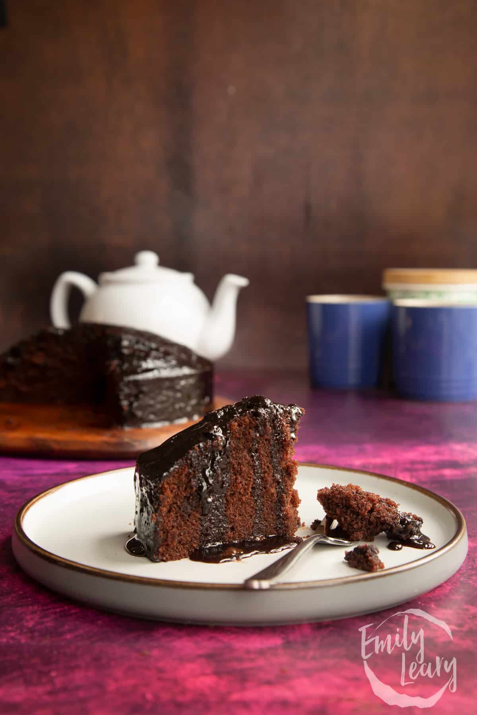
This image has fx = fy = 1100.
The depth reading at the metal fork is 56.6 cm.
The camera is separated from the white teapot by 101.9 cm.
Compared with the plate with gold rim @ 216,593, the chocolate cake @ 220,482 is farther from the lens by 8.4 cm.
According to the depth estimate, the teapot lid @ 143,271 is 103.7 cm from the camera.
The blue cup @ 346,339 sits 105.5 cm from the camera.
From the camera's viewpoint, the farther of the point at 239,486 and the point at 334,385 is the point at 334,385.
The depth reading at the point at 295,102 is 115.6 cm.
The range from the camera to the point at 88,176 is 118.9 cm.
